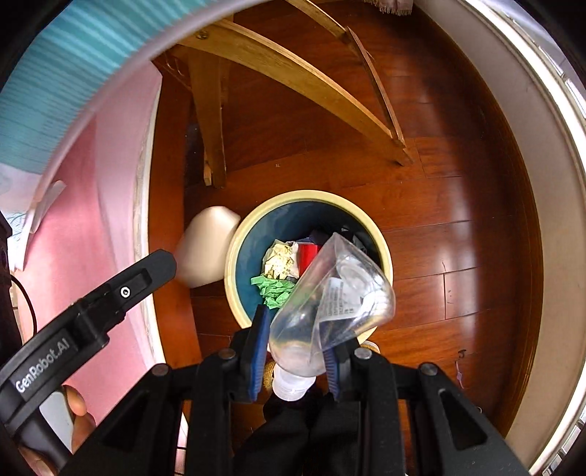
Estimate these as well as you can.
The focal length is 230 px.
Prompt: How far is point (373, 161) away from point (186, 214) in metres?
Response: That's roughly 0.565 m.

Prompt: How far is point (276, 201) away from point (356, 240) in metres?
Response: That's roughly 0.161 m.

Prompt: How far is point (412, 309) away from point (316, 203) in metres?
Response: That's roughly 0.368 m.

